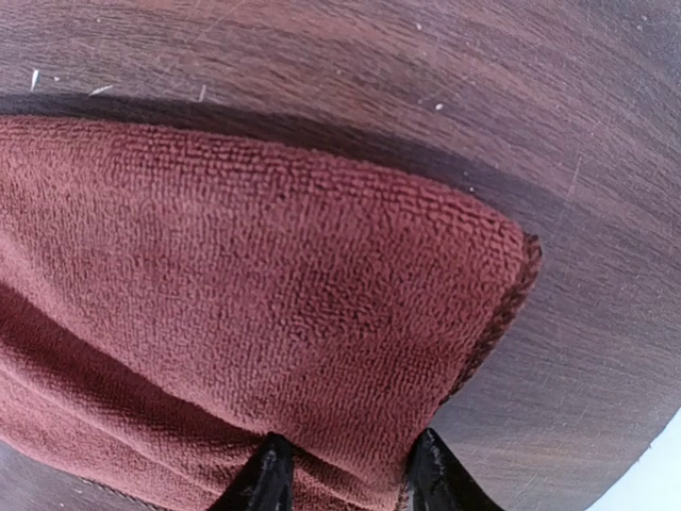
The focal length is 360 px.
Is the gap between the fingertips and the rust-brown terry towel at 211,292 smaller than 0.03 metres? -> no
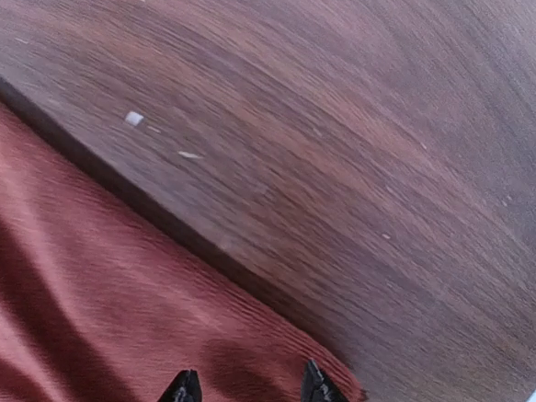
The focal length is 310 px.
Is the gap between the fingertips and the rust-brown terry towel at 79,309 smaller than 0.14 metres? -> yes
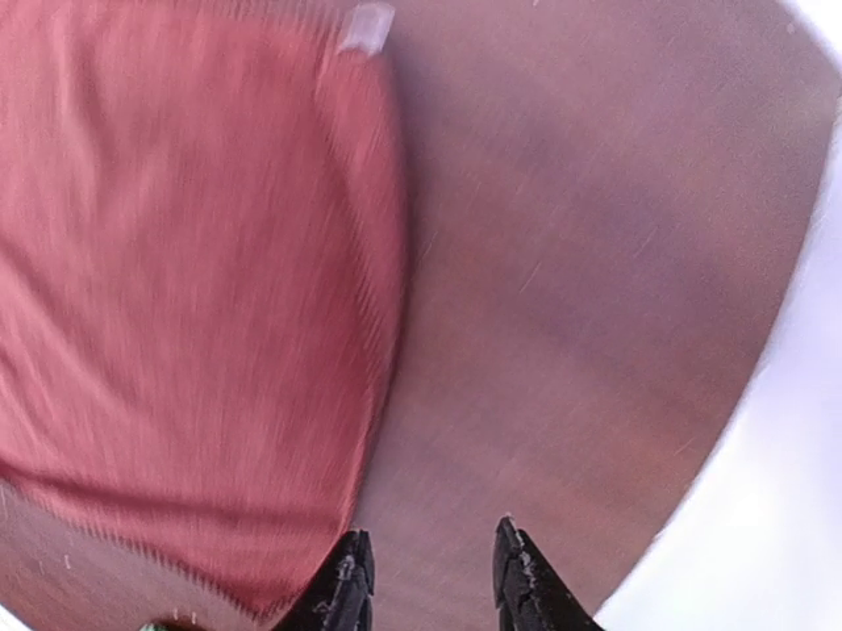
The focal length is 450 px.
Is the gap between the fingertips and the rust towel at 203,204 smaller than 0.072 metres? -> no
